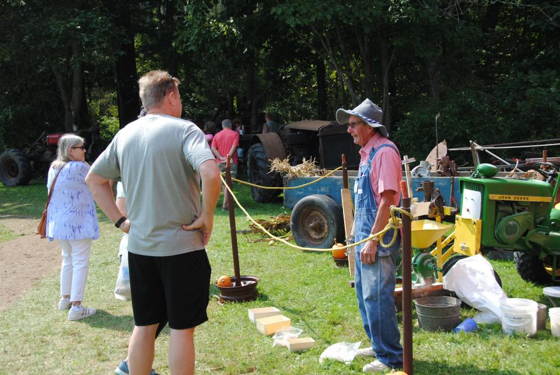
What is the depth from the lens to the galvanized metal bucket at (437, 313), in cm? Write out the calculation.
Edge pixels: (416, 312), (460, 312)
Real size across the line of sight ≈ 35.6 cm
Size in pixels = 460 − 416 = 44 px
Focal length ≈ 540 px
Distance = focal length × real size / size in pixels = 540 × 35.6 / 44 = 436.9 cm
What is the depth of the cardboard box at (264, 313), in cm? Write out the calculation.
Edge pixels: (249, 319), (279, 309)
Real size across the line of sight ≈ 28.2 cm
Size in pixels = √((279 − 249)² + (319 − 309)²) = 32 px
Distance = focal length × real size / size in pixels = 540 × 28.2 / 32 = 475.9 cm
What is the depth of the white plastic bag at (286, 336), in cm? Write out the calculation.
Edge pixels: (273, 346), (298, 327)
Real size across the line of sight ≈ 24.6 cm
Size in pixels = √((298 − 273)² + (346 − 327)²) = 31 px
Distance = focal length × real size / size in pixels = 540 × 24.6 / 31 = 428.5 cm
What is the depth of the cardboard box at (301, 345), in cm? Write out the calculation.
Edge pixels: (287, 346), (315, 343)
Real size across the line of sight ≈ 21.7 cm
Size in pixels = √((315 − 287)² + (346 − 343)²) = 28 px
Distance = focal length × real size / size in pixels = 540 × 21.7 / 28 = 418.5 cm
